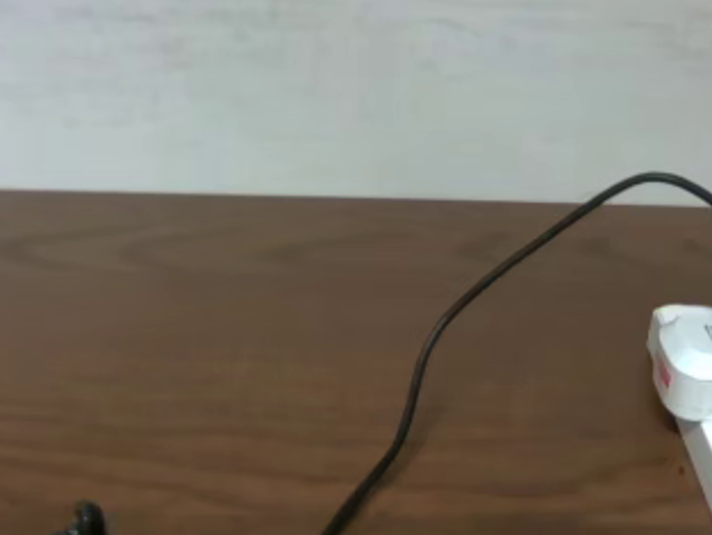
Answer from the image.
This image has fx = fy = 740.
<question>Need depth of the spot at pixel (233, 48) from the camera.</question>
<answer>The spot at pixel (233, 48) sits about 59.0cm away.</answer>
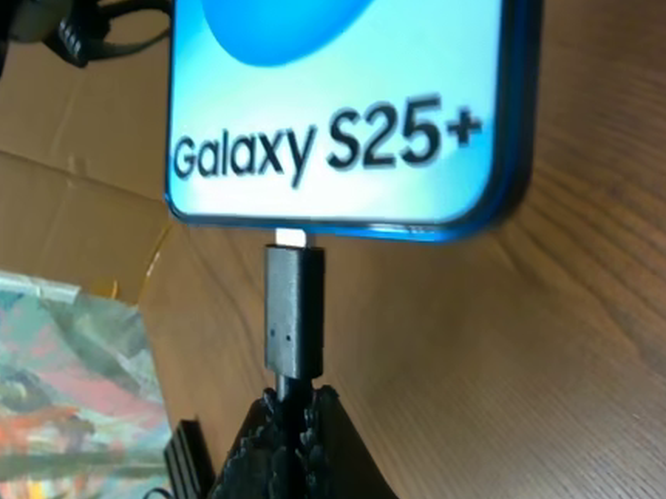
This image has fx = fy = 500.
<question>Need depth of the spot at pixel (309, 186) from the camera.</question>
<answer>The spot at pixel (309, 186) sits about 8.1cm away.</answer>
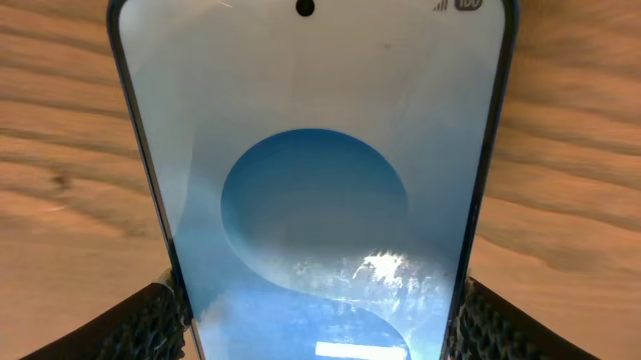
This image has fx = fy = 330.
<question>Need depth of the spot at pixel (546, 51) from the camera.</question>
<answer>The spot at pixel (546, 51) sits about 9.5cm away.</answer>
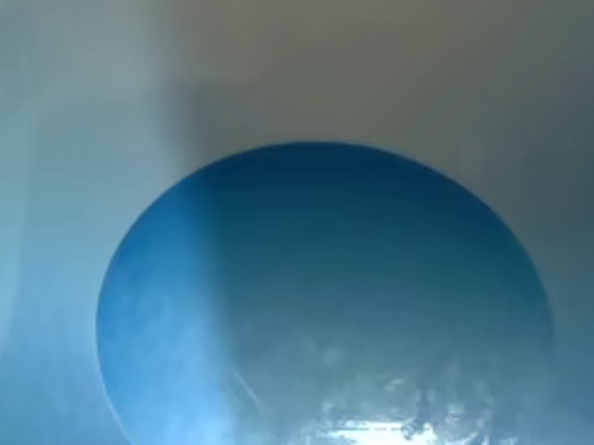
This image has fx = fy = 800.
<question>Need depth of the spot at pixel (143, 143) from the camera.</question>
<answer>The spot at pixel (143, 143) sits about 7.1cm away.</answer>
